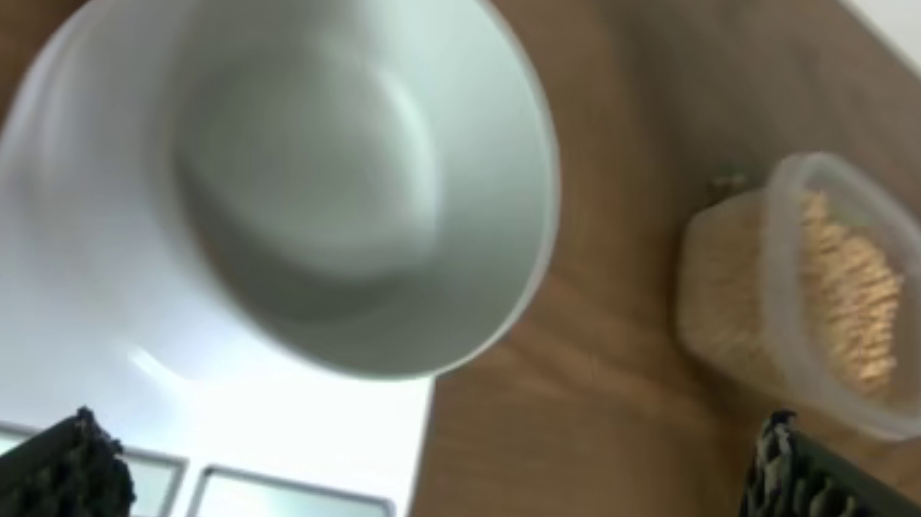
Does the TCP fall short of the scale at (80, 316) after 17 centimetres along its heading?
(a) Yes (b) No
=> b
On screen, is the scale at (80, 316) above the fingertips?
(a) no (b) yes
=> b
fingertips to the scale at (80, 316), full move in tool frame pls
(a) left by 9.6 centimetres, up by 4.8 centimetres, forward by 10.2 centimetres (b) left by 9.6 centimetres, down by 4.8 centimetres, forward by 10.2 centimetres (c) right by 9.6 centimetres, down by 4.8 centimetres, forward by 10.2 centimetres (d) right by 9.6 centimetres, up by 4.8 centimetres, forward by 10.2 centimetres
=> b
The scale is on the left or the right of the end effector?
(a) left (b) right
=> a
